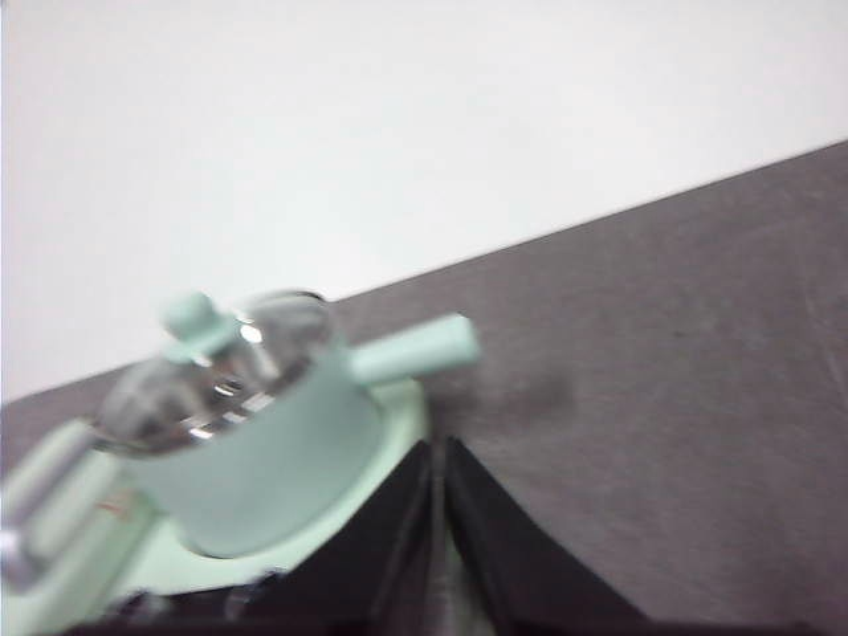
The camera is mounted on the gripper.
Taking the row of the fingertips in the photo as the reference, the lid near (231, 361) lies above it.
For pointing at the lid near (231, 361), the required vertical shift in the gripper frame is down.
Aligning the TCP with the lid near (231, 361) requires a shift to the left.
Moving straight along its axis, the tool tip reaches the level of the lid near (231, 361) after 22.7 cm.
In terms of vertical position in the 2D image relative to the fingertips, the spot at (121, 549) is further down.
